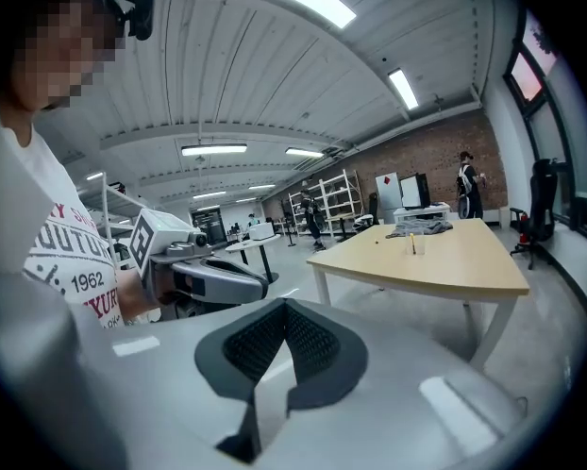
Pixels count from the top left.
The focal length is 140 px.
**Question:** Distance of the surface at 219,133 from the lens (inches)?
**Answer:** 78.9in

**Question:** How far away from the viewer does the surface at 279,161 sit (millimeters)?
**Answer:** 4713mm

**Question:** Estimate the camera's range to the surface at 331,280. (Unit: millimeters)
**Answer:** 2095mm

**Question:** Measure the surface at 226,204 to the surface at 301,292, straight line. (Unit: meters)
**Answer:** 5.039m

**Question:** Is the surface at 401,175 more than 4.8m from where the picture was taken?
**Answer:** No

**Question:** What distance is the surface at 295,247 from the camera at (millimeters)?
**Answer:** 4808mm

